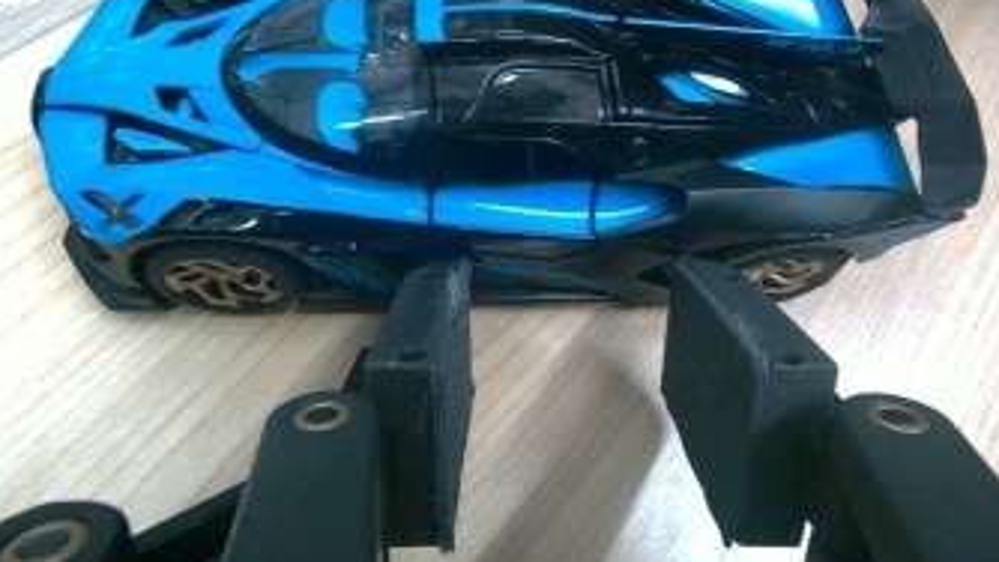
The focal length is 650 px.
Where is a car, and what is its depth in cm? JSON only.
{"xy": [342, 106], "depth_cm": 8.8}
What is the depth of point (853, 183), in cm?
9.2
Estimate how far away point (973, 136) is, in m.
0.094
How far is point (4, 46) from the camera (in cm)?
12.6
